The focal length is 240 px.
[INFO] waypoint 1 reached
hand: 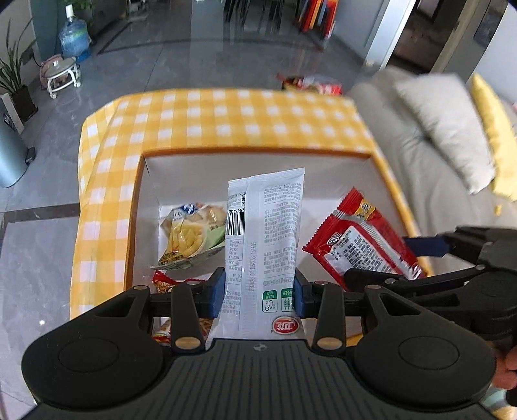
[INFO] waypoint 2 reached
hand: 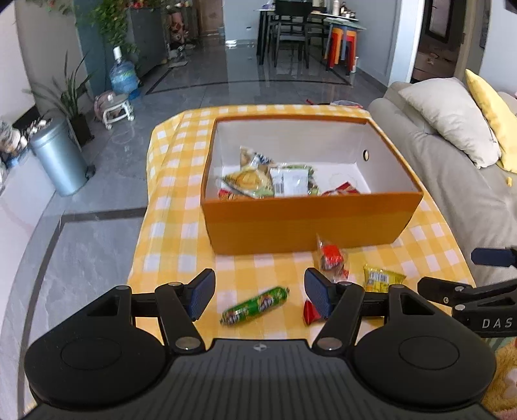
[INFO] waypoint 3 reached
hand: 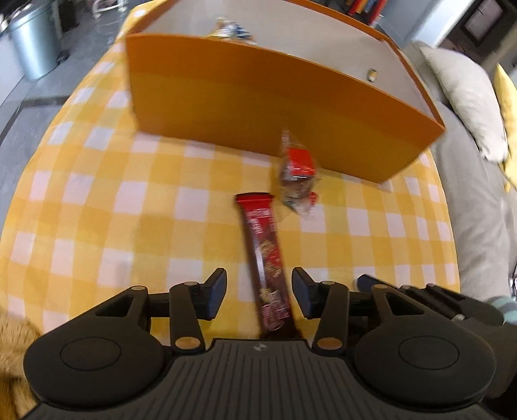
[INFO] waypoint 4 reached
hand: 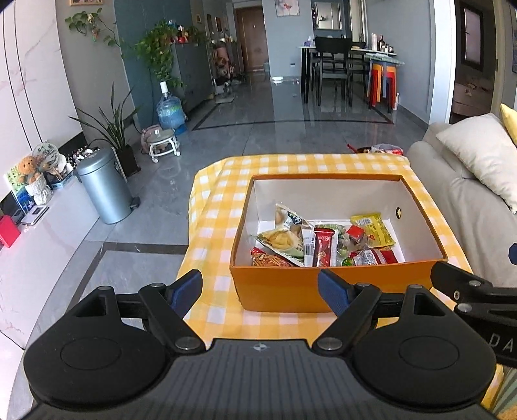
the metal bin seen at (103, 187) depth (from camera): 44.1 inches
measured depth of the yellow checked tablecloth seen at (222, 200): 23.3 inches
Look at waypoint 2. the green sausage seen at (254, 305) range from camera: 11.0 inches
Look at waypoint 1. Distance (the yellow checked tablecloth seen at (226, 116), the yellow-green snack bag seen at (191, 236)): 12.0 inches
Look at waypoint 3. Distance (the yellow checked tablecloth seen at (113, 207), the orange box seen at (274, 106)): 6.4 inches
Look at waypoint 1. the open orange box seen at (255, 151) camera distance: 10.6 inches
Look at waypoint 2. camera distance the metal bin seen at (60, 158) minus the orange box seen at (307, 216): 24.0 inches
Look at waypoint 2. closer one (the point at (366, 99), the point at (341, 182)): The point at (341, 182)
